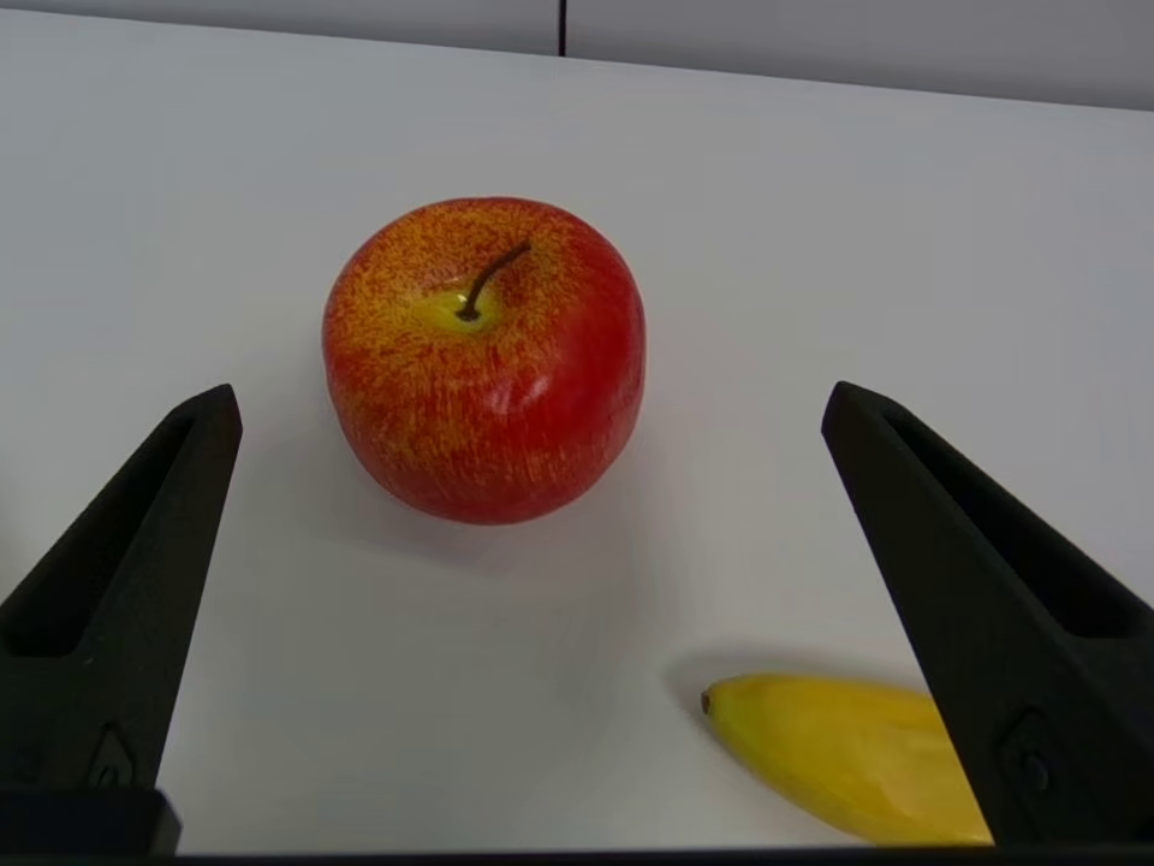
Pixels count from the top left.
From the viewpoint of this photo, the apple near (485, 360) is 0.168 meters away.
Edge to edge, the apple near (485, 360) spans 0.075 meters.
